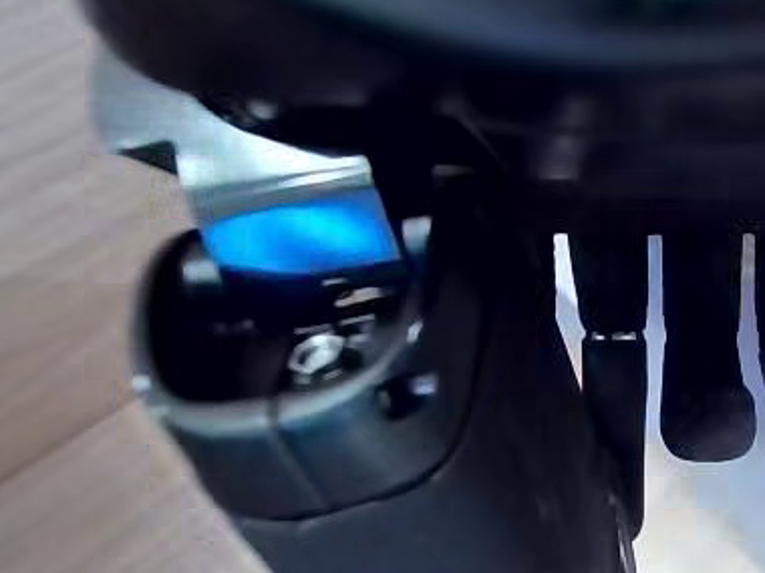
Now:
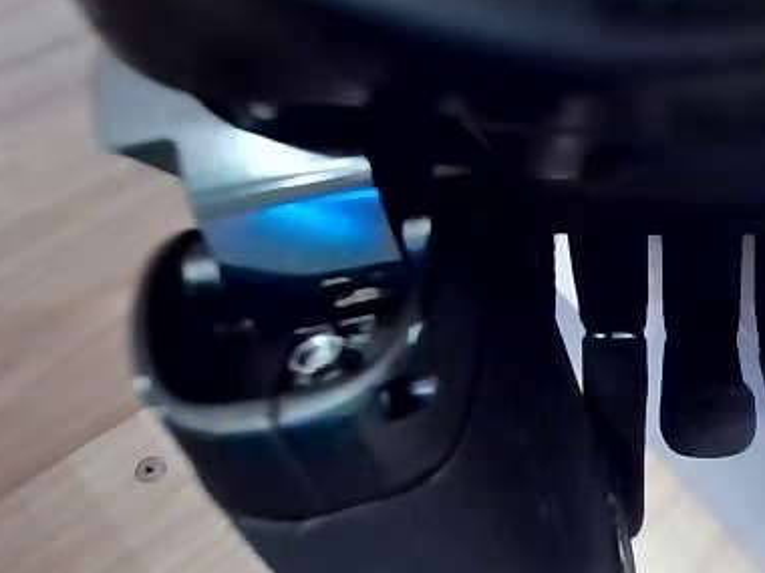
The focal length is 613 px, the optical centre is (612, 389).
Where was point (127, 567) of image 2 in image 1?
[178, 499]
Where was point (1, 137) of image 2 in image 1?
[111, 153]
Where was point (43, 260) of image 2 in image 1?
[128, 246]
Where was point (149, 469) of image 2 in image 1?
hidden
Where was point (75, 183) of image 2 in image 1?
[159, 187]
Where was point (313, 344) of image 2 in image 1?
on the gripper
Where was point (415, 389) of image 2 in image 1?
on the gripper
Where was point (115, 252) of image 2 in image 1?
hidden
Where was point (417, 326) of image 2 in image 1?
on the gripper
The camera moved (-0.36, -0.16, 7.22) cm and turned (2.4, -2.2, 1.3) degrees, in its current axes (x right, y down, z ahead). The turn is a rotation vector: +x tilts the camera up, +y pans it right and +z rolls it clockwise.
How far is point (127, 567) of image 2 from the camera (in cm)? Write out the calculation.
Match in image 1: (178, 499)
Lens distortion: small
Corrected for the turn = (178, 499) rotated by (-2.4, 2.2, -1.3) degrees = (212, 532)
Disparity in x = 212 - 127 = 85 px
Pixels from centre = 212 - 612 = -400 px
Depth = (focal length * move right - pixels from centre * move ahead) / disparity = (613 * (-0.36) - (-400) * 7.22) / 85 = (-220.68 - (-2888)) / 85 = 2667.32 / 85 = 31.4 cm
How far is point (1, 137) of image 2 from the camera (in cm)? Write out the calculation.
Match in image 1: (111, 153)
Lens distortion: too large to triangulate
Estimated depth: about 19.5 cm
